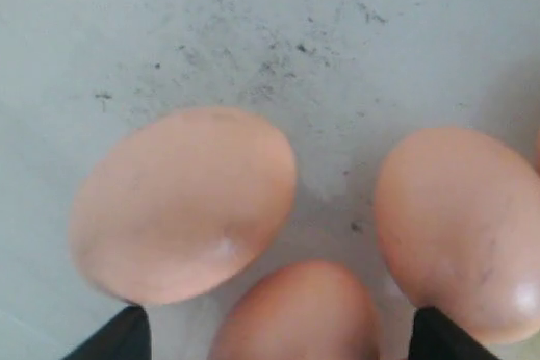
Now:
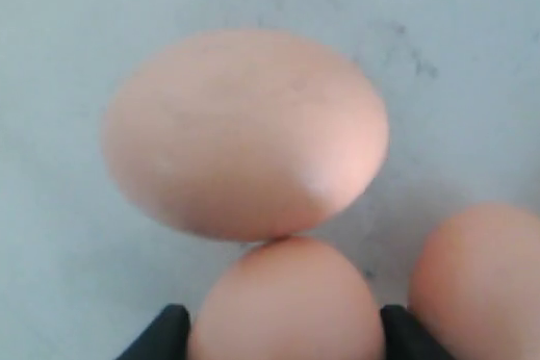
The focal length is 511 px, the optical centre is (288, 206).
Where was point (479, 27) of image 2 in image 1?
[408, 2]
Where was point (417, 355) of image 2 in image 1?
on the gripper
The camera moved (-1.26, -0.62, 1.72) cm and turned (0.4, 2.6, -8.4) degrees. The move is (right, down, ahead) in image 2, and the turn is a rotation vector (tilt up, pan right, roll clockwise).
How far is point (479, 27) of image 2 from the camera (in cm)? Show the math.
Match in image 1: (408, 2)
Lens distortion: small
With the camera's turn undone = (408, 2) rotated by (-0.4, -2.6, 8.4) degrees = (411, 26)
Parallax in x = 411 - 479 = -68 px
Pixels from centre = 411 - 288 = 123 px
Depth = (focal length * move right - pixels from centre * move ahead) / parallax = (511 * (-1.26) - 123 * 1.72) / (-68) = (-643.86 - 211.56) / (-68) = -855.42 / (-68) = 12.6 cm
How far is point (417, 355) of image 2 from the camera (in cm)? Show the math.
Match in image 1: it moves with the camera, so can't triangulate
Depth: about 9.3 cm
